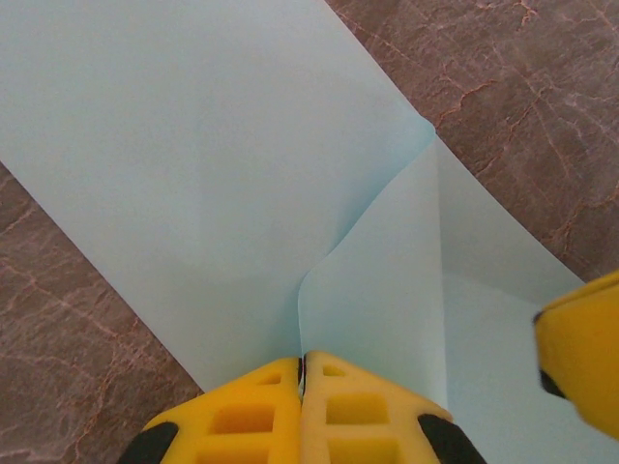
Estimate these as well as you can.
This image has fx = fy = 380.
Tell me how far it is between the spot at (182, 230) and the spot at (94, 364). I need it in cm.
3.6 centimetres
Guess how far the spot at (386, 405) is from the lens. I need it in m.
I'd estimate 0.068 metres.
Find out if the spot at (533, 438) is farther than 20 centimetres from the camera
no
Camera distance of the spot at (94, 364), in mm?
About 85 millimetres from the camera.
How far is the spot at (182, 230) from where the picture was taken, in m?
That's 0.094 metres.
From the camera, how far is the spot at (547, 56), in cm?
About 12.8 centimetres from the camera.
